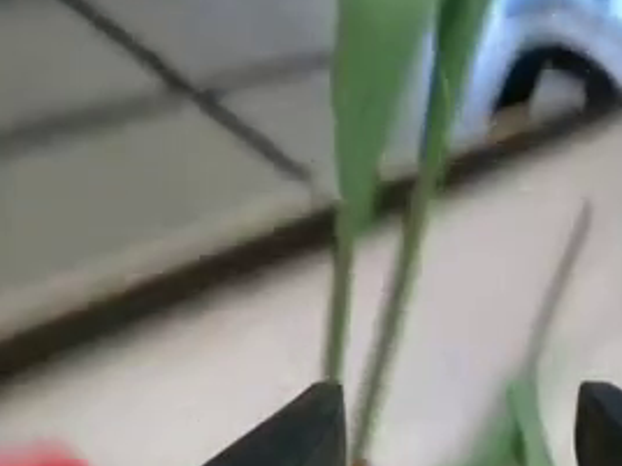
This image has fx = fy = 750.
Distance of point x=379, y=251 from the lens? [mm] 438 millimeters or so.
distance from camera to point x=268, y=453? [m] 0.080 meters.
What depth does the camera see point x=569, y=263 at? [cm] About 46.2 centimeters from the camera.
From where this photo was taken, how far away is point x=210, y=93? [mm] Estimated at 2265 millimeters.
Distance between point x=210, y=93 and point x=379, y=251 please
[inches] I get 74.8 inches.
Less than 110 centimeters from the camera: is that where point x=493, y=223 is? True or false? true
